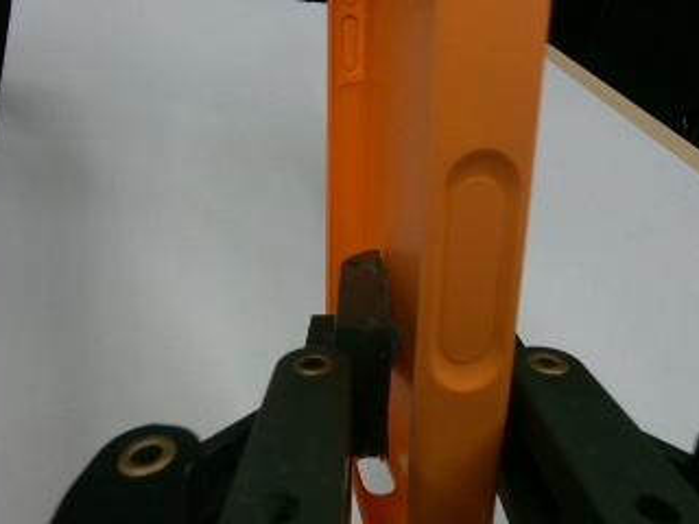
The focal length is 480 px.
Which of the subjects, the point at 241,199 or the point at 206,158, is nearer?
the point at 241,199

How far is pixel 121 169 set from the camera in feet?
0.845

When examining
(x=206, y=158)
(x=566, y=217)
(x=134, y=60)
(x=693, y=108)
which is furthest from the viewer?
(x=693, y=108)

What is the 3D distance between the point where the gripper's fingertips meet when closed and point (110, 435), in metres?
0.117

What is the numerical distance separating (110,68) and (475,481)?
35.9 cm

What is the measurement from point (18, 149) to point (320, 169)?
6.35 inches

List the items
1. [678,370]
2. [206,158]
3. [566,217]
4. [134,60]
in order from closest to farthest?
[678,370], [206,158], [566,217], [134,60]

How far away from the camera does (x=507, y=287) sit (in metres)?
0.057

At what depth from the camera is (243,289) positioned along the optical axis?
0.215 meters

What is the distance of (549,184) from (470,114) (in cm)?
30.8

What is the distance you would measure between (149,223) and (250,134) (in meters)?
0.100

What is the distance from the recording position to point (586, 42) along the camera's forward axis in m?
1.435

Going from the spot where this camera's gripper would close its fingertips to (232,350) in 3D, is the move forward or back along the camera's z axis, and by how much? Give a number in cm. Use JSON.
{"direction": "forward", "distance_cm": 8.0}

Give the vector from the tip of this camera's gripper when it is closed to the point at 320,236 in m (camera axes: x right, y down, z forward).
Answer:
(-0.027, -0.019, 0.137)

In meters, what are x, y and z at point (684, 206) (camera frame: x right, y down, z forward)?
(0.250, -0.042, 0.343)

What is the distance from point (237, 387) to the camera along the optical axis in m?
0.181

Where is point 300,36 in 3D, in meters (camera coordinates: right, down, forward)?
(-0.044, -0.205, 0.430)

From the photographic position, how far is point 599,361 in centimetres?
22.2

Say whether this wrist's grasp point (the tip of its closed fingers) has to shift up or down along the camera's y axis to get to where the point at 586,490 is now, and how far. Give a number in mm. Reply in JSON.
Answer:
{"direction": "down", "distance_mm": 16}

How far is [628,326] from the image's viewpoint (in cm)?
24.2

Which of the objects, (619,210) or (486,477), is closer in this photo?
(486,477)

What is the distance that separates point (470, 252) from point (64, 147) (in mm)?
275

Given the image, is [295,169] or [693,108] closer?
[295,169]

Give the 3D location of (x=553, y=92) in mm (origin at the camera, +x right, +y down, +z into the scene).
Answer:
(197, -163, 449)

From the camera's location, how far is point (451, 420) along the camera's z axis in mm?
62

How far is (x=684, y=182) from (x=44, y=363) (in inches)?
17.24

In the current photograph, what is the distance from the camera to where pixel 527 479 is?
6.1 centimetres
